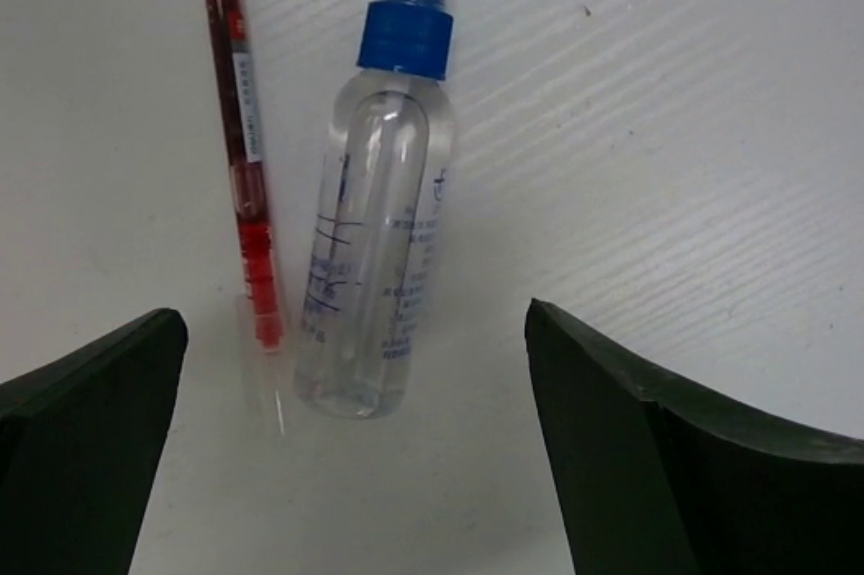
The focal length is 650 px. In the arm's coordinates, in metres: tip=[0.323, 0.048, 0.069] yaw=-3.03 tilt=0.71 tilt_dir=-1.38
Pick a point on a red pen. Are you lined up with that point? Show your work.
Red pen: pixel (230, 43)
Spot straight below the gripper: (361, 298)
Gap right in the image ≈ -0.036 m
Gap up in the image ≈ 0.065 m
Image right, in the arm's axes = (cos(yaw), sin(yaw)) = (cos(-3.03), sin(-3.03)) = (-0.994, -0.111)
Image up, in the arm's axes = (-sin(yaw), cos(yaw)) = (0.111, -0.994)
Move = gap right × image right + gap up × image up = -0.036 × (-0.994, -0.111) + 0.065 × (0.111, -0.994) = (0.043, -0.061) m
New position = tip + move = (0.323, 0.048) + (0.043, -0.061) = (0.366, -0.013) m
Length of the move = √(0.043² + (-0.061)²) = 0.075 m
Lined up (within 0.02 m)? 0.075 ≥ 0.02, so no
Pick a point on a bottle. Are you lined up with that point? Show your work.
Bottle: pixel (394, 120)
Spot straight below the gripper: (361, 298)
Gap right in the image ≈ 0.009 m
Gap up in the image ≈ 0.044 m
Image right, in the arm's axes = (cos(yaw), sin(yaw)) = (cos(-3.03), sin(-3.03)) = (-0.994, -0.111)
Image up, in the arm's axes = (-sin(yaw), cos(yaw)) = (0.111, -0.994)
Move = gap right × image right + gap up × image up = 0.009 × (-0.994, -0.111) + 0.044 × (0.111, -0.994) = (-0.004, -0.045) m
New position = tip + move = (0.323, 0.048) + (-0.004, -0.045) = (0.319, 0.003) m
Length of the move = √((-0.004)² + (-0.045)²) = 0.045 m
Lined up (within 0.02 m)? 0.045 ≥ 0.02, so no
